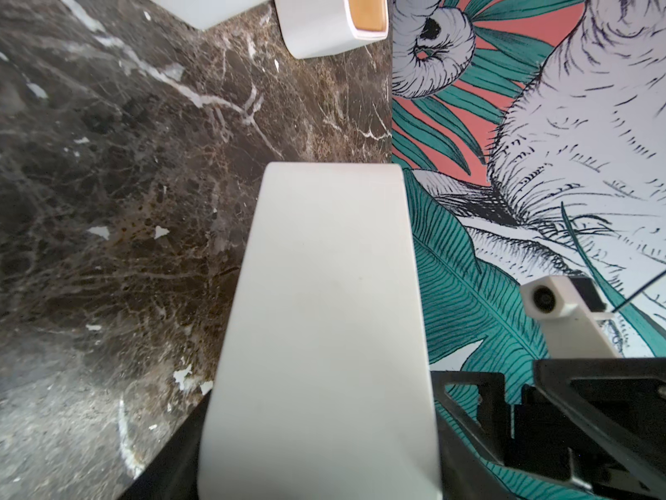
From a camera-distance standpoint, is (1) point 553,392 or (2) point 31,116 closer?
(2) point 31,116

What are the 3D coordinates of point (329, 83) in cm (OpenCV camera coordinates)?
(-0.5, -17.5, 31.2)

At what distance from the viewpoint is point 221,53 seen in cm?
17.6

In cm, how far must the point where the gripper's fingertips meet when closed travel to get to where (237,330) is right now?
3.6

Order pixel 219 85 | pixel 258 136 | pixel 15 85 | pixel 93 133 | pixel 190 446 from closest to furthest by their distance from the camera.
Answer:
1. pixel 190 446
2. pixel 15 85
3. pixel 93 133
4. pixel 219 85
5. pixel 258 136

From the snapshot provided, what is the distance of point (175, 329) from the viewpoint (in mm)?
155

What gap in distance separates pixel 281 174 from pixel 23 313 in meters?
0.110

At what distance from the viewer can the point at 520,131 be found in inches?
20.52

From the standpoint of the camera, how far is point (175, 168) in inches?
5.91

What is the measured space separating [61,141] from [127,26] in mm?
64

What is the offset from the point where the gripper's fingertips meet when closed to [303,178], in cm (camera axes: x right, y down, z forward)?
(-0.5, -7.5, 1.6)

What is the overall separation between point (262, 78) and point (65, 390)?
0.705 feet

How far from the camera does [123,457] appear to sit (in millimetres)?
132

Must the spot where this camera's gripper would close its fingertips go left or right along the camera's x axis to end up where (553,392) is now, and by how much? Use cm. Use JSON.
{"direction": "right", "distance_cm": 11.8}

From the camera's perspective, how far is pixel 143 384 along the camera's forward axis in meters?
0.139

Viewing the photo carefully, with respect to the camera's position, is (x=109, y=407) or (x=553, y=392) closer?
(x=109, y=407)

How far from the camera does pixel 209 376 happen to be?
177 mm

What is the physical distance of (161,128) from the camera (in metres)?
0.142

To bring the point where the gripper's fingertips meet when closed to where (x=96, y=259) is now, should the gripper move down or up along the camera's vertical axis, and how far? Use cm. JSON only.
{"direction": "up", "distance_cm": 4.4}

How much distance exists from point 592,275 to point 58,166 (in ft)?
2.184

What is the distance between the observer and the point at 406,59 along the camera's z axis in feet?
1.954

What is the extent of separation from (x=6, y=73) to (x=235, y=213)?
0.119m

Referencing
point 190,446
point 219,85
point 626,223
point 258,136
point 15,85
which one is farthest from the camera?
point 626,223

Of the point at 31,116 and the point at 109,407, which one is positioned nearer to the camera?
the point at 31,116

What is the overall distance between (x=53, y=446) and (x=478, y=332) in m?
0.619

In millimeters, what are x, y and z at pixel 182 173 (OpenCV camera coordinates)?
(-87, -41, 155)

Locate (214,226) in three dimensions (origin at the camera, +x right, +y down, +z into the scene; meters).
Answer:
(-0.078, -0.014, 0.176)
